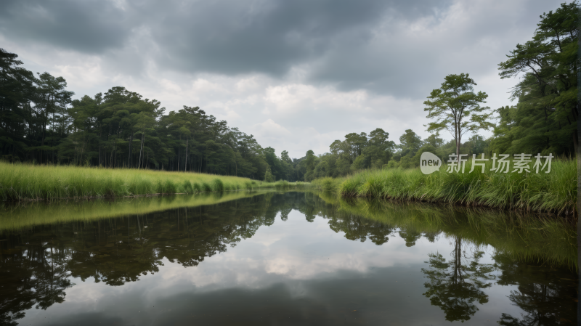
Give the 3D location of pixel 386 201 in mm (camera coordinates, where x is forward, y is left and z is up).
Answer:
(9070, -3560, -1424)

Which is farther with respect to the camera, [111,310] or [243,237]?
[243,237]

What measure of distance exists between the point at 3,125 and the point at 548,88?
161 ft

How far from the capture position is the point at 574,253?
2.38 m

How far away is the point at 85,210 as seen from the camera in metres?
5.51

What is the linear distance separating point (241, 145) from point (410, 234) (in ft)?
191

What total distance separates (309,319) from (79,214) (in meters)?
5.67

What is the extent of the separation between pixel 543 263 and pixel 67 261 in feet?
13.7

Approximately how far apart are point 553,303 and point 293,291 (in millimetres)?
1529

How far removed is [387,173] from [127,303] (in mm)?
10493

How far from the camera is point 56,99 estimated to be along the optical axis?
31938mm

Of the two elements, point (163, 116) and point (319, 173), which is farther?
point (319, 173)

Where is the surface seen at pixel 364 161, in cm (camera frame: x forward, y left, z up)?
(3825, -1161, 23)

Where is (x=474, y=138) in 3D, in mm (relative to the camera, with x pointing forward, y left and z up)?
(38688, -29047, 3896)

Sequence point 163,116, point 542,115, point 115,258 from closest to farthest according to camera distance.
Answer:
point 115,258
point 542,115
point 163,116

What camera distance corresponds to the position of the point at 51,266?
6.72 feet

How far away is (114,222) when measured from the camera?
13.5ft

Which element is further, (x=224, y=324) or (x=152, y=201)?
(x=152, y=201)

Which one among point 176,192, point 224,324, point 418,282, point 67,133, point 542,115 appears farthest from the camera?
point 67,133

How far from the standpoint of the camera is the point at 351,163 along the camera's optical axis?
44344mm

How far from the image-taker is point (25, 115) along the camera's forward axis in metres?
28.3

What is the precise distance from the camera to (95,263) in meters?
2.15

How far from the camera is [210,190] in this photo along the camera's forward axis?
16750mm
